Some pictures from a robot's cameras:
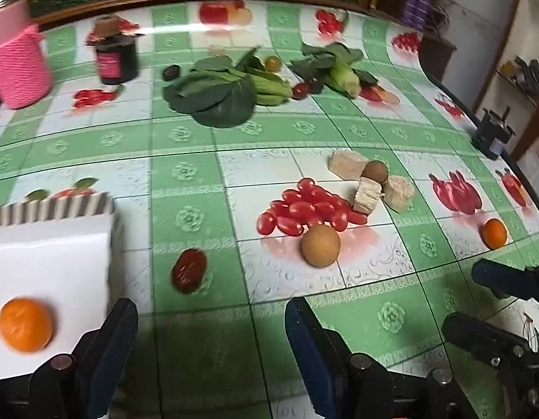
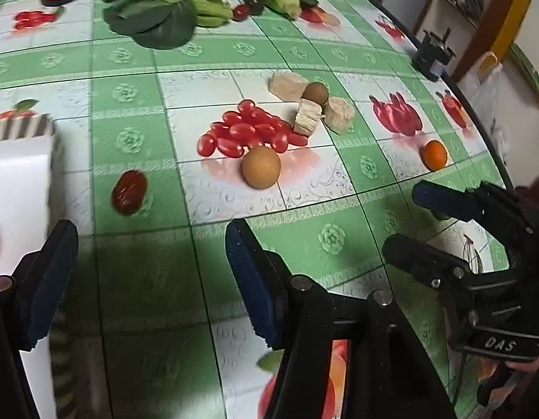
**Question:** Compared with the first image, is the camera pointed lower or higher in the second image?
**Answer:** lower

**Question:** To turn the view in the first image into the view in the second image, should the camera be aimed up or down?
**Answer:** down

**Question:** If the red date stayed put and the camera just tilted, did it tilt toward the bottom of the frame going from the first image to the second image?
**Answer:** yes

